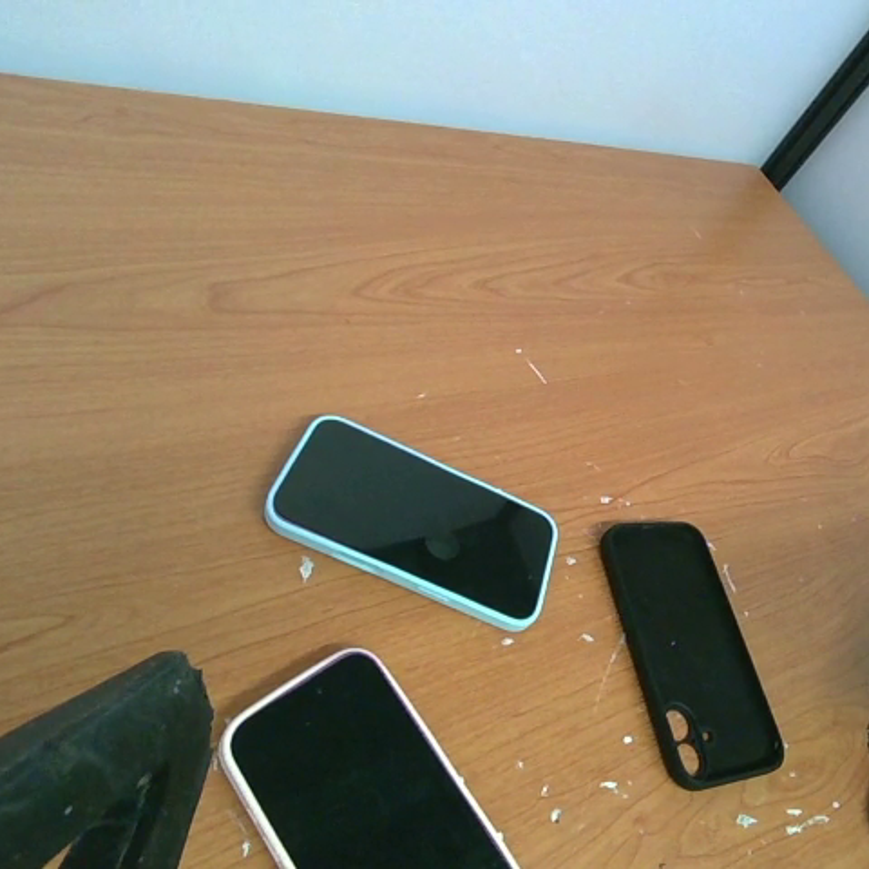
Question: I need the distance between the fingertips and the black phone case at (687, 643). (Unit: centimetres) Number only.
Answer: 33.9

